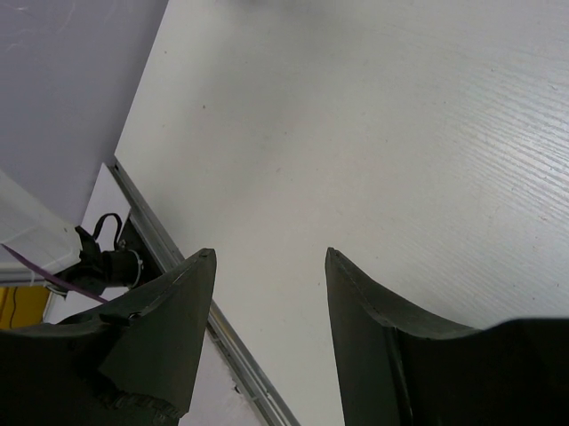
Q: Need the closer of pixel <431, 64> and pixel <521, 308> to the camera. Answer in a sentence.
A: Between pixel <431, 64> and pixel <521, 308>, the one that comes first in depth is pixel <521, 308>.
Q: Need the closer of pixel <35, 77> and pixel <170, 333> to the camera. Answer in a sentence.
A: Between pixel <35, 77> and pixel <170, 333>, the one that comes first in depth is pixel <170, 333>.
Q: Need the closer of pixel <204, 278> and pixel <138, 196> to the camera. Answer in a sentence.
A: Between pixel <204, 278> and pixel <138, 196>, the one that comes first in depth is pixel <204, 278>.
